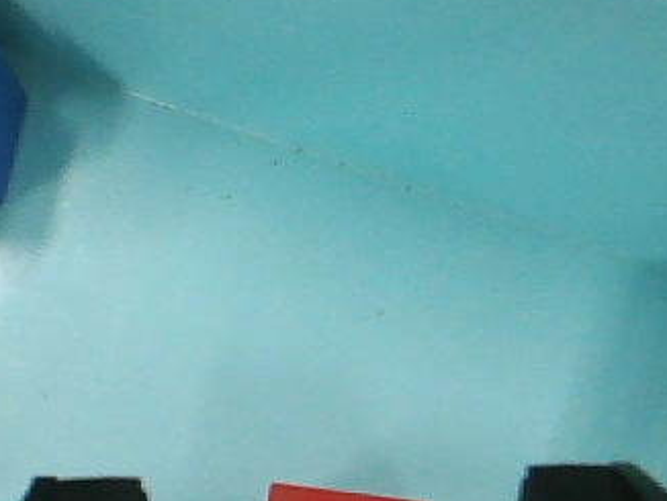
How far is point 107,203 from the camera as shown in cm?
28.6

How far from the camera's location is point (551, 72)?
0.728 feet

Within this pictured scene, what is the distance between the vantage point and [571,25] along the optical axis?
0.208 metres

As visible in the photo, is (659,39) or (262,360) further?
(262,360)

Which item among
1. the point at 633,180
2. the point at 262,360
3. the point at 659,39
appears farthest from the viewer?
the point at 262,360

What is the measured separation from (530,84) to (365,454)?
10.1cm

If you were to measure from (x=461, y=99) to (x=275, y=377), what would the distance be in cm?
8.7

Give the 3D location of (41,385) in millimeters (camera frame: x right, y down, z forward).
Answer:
(-77, 36, 265)

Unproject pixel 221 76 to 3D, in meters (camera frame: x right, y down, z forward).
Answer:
(-0.030, -0.047, 0.273)

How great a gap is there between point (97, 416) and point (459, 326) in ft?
0.323

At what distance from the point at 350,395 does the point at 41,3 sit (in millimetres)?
135

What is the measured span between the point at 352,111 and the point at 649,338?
9.9 centimetres

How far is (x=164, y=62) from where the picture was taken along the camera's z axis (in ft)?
0.912

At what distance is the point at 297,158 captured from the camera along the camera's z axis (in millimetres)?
291

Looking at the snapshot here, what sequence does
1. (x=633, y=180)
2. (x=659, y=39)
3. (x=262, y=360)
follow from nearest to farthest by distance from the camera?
(x=659, y=39) < (x=633, y=180) < (x=262, y=360)

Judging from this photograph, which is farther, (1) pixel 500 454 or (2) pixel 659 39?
(1) pixel 500 454

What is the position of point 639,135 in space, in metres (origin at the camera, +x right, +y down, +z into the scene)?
(0.068, -0.026, 0.229)

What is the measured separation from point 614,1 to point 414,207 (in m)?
0.099

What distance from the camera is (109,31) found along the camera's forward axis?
0.275 m

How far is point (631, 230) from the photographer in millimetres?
263

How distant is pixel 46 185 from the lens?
0.289 meters

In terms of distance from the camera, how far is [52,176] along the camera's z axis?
0.289m
